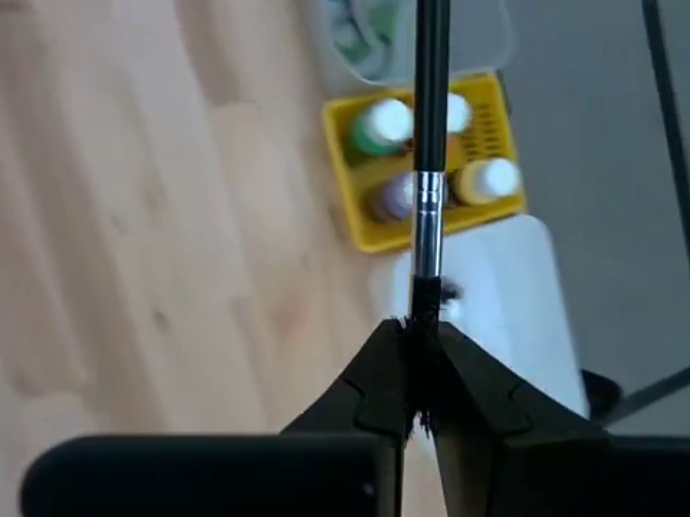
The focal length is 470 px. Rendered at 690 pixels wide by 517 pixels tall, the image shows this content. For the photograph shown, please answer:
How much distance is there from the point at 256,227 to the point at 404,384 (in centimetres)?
32.3

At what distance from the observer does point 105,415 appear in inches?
13.93

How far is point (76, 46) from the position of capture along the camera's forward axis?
345 millimetres

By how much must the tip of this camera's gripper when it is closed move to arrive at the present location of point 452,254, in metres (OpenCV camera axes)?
(0.082, -0.022, 0.319)

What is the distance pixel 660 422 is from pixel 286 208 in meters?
1.87

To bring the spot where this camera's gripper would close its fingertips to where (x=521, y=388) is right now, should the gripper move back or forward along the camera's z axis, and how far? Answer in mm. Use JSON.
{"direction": "back", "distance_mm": 38}

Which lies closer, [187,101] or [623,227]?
[187,101]

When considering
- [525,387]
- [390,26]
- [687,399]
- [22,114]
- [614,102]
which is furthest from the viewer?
[687,399]

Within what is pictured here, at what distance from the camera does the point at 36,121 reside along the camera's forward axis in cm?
33.9

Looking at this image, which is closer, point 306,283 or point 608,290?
point 306,283

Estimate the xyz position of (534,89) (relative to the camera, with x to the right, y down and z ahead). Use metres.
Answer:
(0.607, -0.542, 1.458)

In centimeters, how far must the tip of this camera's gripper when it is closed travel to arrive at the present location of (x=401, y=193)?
22.5

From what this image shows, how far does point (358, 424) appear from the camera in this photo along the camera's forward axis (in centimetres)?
6.1

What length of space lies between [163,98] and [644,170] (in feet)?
5.75

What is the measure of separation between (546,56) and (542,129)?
240 millimetres

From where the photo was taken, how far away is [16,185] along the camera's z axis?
336 millimetres

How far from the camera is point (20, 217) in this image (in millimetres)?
337

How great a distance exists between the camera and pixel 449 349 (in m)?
0.09

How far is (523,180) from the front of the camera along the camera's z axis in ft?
4.76

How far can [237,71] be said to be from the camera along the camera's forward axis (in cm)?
37.7

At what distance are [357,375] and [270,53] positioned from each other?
1.198ft

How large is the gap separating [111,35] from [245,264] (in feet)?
0.64

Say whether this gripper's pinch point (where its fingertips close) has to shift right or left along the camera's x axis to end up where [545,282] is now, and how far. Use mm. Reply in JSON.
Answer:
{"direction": "right", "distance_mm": 151}

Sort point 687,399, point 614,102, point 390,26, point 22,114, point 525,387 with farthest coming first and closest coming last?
1. point 687,399
2. point 614,102
3. point 390,26
4. point 22,114
5. point 525,387

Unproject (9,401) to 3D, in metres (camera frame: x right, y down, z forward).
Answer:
(-0.233, 0.100, 0.337)

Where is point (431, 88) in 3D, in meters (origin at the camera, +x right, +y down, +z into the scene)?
(0.017, -0.033, 0.090)

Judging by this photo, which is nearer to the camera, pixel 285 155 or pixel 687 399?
pixel 285 155
